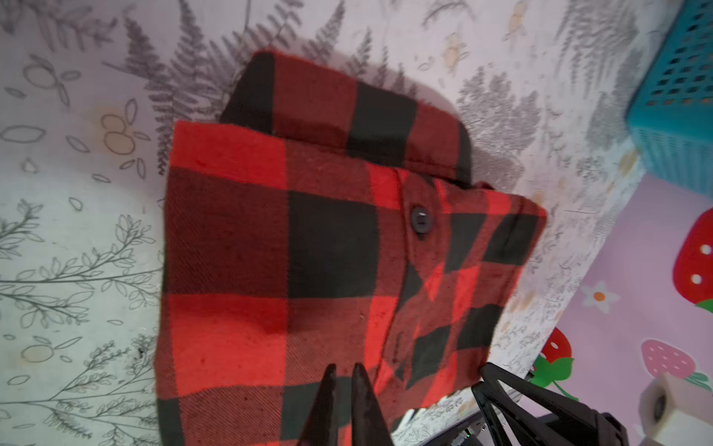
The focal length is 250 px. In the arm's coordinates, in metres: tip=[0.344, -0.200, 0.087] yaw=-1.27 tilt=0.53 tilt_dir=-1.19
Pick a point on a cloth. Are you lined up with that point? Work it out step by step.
Cloth: at (313, 276)
Going straight down, the gripper lands at: (320, 336)
Error right in the picture ≈ -0.001 m
Error up in the picture ≈ 0.027 m
Picture right, in the arm's axes = (cos(yaw), sin(yaw)) = (cos(-1.27), sin(-1.27)) = (0.296, -0.955)
Picture up, in the arm's axes = (-sin(yaw), cos(yaw)) = (0.955, 0.296)
Move = error right · picture right + error up · picture up = -0.001 · (0.296, -0.955) + 0.027 · (0.955, 0.296) = (0.025, 0.009) m
Goal = tip + move = (0.344, -0.200) + (0.025, 0.009) = (0.369, -0.191) m
Length of the move = √(0.025² + 0.009²) = 0.027 m
Lined up (within 0.02 m)? 0.027 ≥ 0.02, so no
